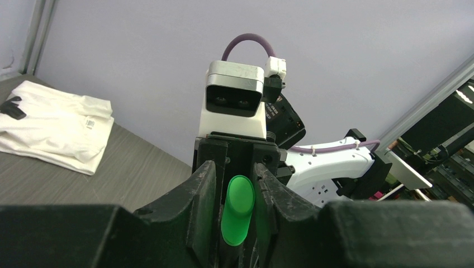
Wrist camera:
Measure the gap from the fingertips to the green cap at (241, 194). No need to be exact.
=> 2 centimeters
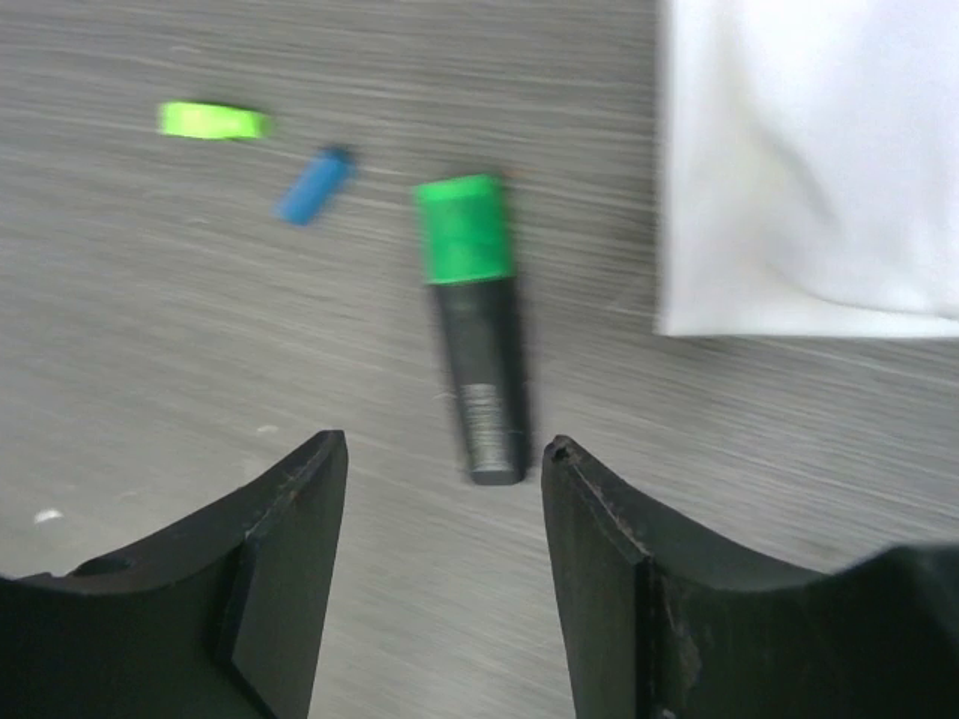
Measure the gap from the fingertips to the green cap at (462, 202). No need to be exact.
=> 9 centimeters
